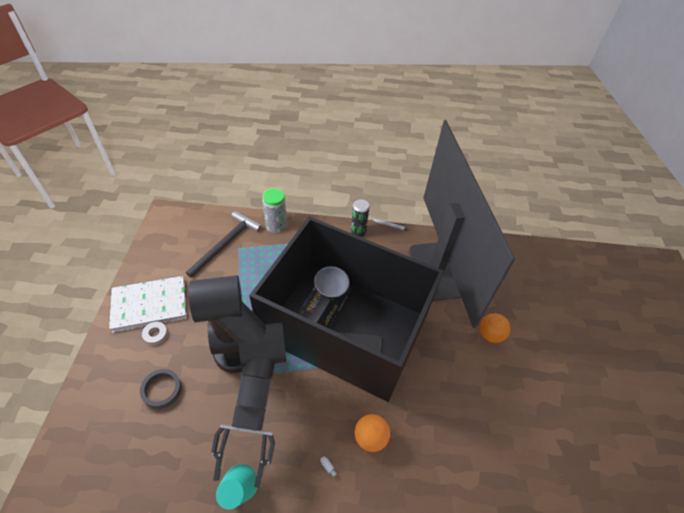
How far does the camera sit from the book seen at (148, 303)?
Answer:
1.30m
What's the as-the-crow-flies distance from the book seen at (148, 303) to the surface at (449, 236)?
Answer:
0.88m
Quick one: depth of the surface at (401, 278)?
Answer:
1.26m
Tell me the distance from the viewpoint to the surface at (658, 249).
Answer:
1.55m
Depth comparison between the bowl seen at (331, 281) and the cup seen at (236, 486): which is farther?
Answer:
The bowl
distance the bowl seen at (331, 281) and the cup seen at (236, 486)
Answer:
0.57m
How far back from the lens is the surface at (496, 452)?
Answer:
1.11m
Report the depth value at the surface at (403, 234).
Answer:
1.53m
